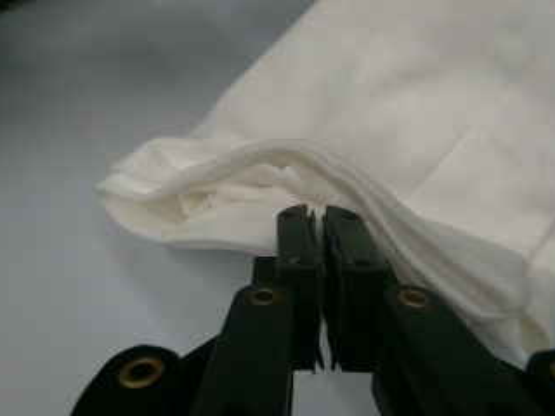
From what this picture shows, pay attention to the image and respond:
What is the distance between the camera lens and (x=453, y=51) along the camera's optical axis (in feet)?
0.492

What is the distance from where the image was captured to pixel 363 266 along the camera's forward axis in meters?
0.078

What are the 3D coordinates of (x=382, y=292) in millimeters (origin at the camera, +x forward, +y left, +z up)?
(75, -21, -17)

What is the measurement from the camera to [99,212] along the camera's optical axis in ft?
0.603

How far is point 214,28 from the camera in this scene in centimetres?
25.8

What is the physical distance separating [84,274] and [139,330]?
0.128 feet

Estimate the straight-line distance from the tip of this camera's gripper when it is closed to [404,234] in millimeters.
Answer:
32

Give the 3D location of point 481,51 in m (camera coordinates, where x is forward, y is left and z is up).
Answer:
(0.145, -0.079, 0.061)

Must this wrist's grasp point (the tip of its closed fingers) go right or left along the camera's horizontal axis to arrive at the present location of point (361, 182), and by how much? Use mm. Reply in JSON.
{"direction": "right", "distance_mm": 18}

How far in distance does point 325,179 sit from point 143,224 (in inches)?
2.87

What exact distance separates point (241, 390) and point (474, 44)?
0.154 m

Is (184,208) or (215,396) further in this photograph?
(184,208)

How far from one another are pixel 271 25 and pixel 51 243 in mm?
191

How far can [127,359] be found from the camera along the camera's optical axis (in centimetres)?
5.9

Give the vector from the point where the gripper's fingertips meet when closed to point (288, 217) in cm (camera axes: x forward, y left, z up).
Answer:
(-1.2, 0.6, 0.6)

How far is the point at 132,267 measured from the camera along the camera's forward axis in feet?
0.548

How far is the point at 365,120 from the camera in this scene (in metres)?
0.160

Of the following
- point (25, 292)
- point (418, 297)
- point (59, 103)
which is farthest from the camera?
point (59, 103)

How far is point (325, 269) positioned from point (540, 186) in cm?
9.5

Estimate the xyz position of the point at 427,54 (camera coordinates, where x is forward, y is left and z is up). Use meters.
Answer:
(0.154, -0.062, 0.063)

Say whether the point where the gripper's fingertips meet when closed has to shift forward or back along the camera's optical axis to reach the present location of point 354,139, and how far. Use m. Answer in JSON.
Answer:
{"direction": "forward", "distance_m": 0.048}

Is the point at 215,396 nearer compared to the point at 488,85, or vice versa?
the point at 215,396

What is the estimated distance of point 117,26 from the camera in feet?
0.877

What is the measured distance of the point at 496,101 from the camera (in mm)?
143

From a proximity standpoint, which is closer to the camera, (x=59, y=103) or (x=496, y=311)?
(x=496, y=311)

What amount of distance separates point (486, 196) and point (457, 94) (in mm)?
43

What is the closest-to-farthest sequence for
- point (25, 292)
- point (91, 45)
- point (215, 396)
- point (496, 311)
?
point (215, 396), point (496, 311), point (25, 292), point (91, 45)
